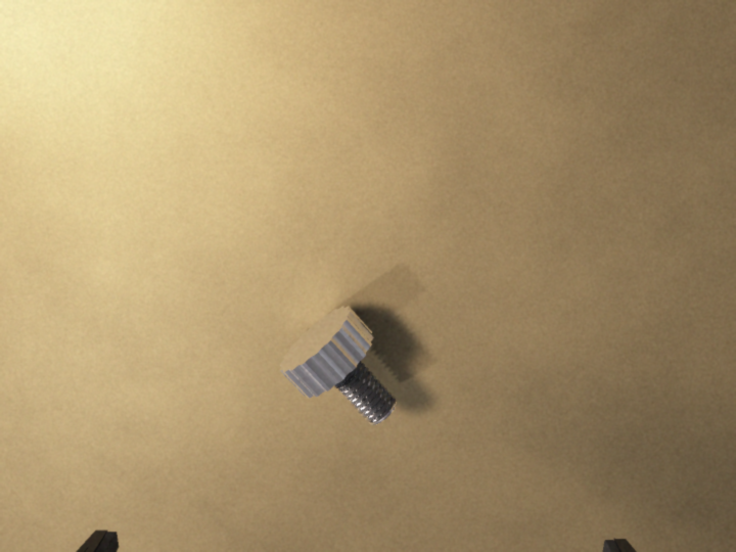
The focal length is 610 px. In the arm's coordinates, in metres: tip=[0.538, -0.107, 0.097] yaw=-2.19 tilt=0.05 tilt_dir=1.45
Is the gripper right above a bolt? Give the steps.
Bolt: at (334, 360)
Where the gripper would land: (379, 292)
Gap right in the picture ≈ -0.016 m
Gap up in the picture ≈ -0.014 m
Picture right, in the arm's axes = (cos(yaw), sin(yaw)) = (cos(-2.19), sin(-2.19)) = (-0.580, -0.814)
Picture up, in the arm's axes = (-sin(yaw), cos(yaw)) = (0.814, -0.580)
Move = gap right × picture right + gap up × picture up = -0.016 × (-0.580, -0.814) + (-0.014) × (0.814, -0.580) = (-0.002, 0.021) m
Goal = tip + move = (0.538, -0.107) + (-0.002, 0.021) = (0.536, -0.086) m
Length of the move = √((-0.002)² + 0.021²) = 0.021 m
Lined up (within 0.02 m)? 0.021 ≥ 0.02, so no
